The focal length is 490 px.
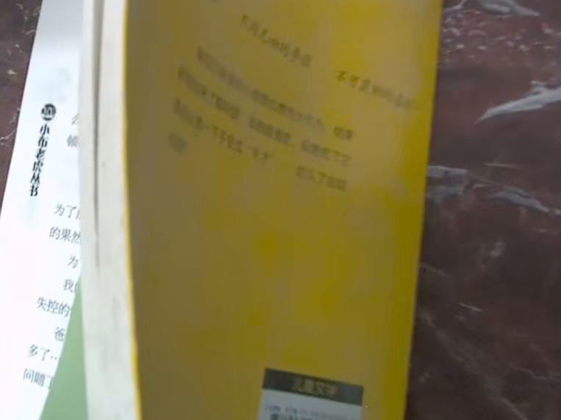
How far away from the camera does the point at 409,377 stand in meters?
0.187

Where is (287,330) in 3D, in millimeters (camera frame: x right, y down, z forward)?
(0, 30, 141)

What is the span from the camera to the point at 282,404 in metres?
0.141

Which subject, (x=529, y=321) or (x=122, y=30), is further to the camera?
(x=529, y=321)

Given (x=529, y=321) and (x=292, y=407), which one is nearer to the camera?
(x=292, y=407)

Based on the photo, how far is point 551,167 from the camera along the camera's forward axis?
0.619 ft

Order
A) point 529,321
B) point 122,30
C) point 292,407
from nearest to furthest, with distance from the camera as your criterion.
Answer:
point 122,30 → point 292,407 → point 529,321

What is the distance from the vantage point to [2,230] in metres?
0.228

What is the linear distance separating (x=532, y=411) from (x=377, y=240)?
0.061 metres

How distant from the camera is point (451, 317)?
0.613 feet

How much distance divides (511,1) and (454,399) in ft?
0.409

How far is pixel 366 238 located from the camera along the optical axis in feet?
0.553

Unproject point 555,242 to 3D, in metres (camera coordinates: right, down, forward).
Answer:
(0.077, 0.008, 0.185)

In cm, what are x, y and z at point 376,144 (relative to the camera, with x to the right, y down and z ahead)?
(2.7, -2.0, 17.2)

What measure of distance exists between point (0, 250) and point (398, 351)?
18.1 cm

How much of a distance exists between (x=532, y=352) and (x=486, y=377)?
14 millimetres

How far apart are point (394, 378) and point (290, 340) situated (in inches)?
1.95

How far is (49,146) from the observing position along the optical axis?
22.8cm

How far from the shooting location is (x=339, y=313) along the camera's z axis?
6.23 inches

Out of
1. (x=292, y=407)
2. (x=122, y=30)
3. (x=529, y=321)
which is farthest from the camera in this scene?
(x=529, y=321)

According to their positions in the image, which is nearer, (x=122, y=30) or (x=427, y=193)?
(x=122, y=30)

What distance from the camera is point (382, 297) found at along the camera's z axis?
0.174m

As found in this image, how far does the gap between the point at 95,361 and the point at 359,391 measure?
0.108 m
